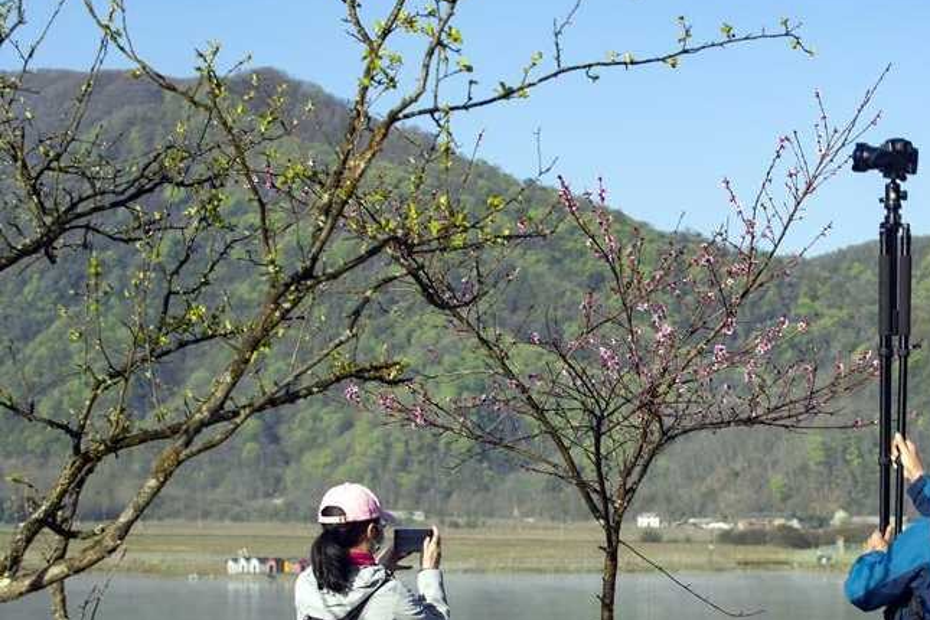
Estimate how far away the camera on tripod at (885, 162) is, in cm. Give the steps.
Edges: (851, 154), (918, 161)
True size: about 18.3 cm
Size in the image = sqrt((918 - 851)^2 + (161 - 154)^2) = 67 px
Focal length: about 1820 px
Distance from the camera = focal length * true size / size in the image = 1820 * 18.3 / 67 = 497.1 cm
